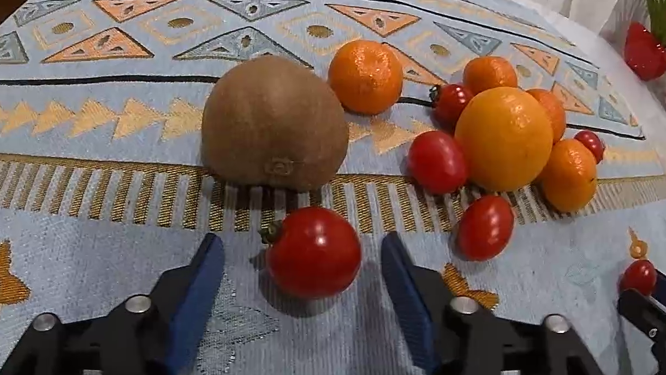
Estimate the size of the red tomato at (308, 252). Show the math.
Real size: about 3.1 cm
Edge pixels: (266, 261), (359, 243)
Size in pixels = sqrt((359 - 266)^2 + (261 - 243)^2) = 95 px
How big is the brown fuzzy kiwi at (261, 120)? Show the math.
Real size: about 5.5 cm
Edge pixels: (203, 114), (347, 130)
Size in pixels = sqrt((347 - 203)^2 + (130 - 114)^2) = 145 px
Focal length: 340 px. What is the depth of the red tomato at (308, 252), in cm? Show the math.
Depth = focal length * real size / size in pixels = 340 * 3.1 / 95 = 11.1 cm
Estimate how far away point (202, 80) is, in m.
0.182
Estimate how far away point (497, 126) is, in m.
0.140
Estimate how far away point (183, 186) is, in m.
0.138
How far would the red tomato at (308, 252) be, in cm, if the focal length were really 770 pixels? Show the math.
Depth = focal length * real size / size in pixels = 770 * 3.1 / 95 = 25.1 cm
